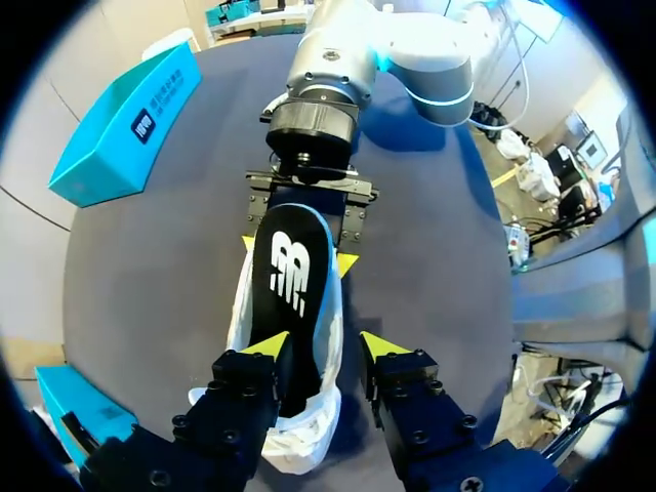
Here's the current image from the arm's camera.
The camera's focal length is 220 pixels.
Which of the black insole near 292,297 and pixel 256,375 is the camera farther from?
the black insole near 292,297
At what distance from the camera does pixel 495,176 appear?
~1.295 metres
depth of pixel 193,125
~0.315 metres
How much is the distance from the black insole near 292,297 to pixel 193,125?
~0.407 metres
